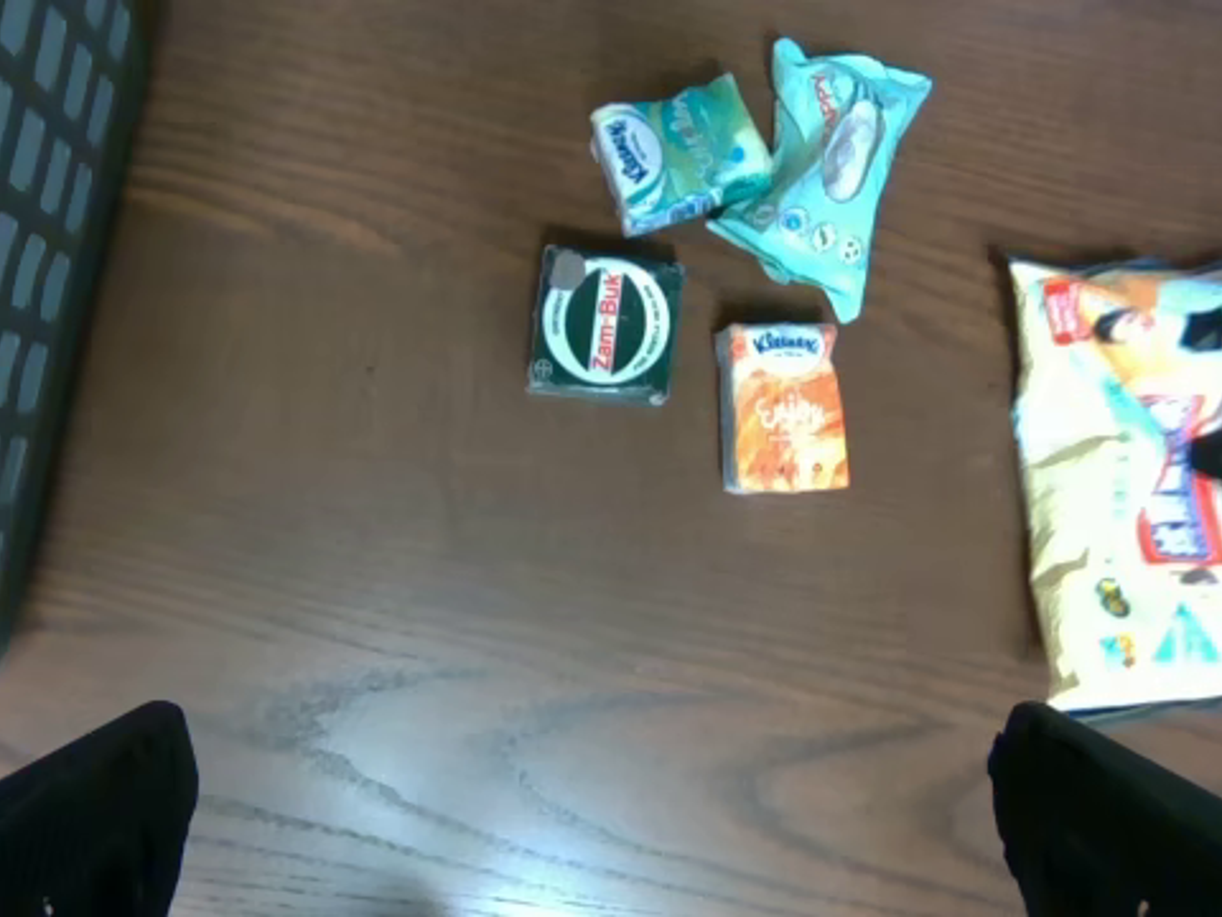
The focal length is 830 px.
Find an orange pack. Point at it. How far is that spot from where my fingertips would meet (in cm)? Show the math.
Where the fingertips would meet: at (579, 752), depth: about 9.5 cm
Orange pack: at (780, 390), depth: about 35.6 cm
Ahead = object depth - fingertip depth = 35.6 - 9.5 = 26.1 cm
Right of the fingertips: about 8.4 cm
Down from the fingertips: about -6.3 cm
Straight-line distance = sqrt(ahead^2 + right^2 + down^2) = sqrt(26.1^2 + 8.4^2 + (-6.3)^2) = 28.1 cm
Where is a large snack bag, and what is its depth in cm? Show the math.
Location: (1167, 551)
Edge pixels: (1141, 263), (1176, 700)
Size in the image = sqrt((1176 - 1141)^2 + (700 - 263)^2) = 438 px
True size: about 20.6 cm
Depth = focal length * true size / size in the image = 830 * 20.6 / 438 = 39.0 cm
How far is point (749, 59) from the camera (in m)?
0.401
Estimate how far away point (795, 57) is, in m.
0.374
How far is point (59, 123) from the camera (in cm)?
29.0
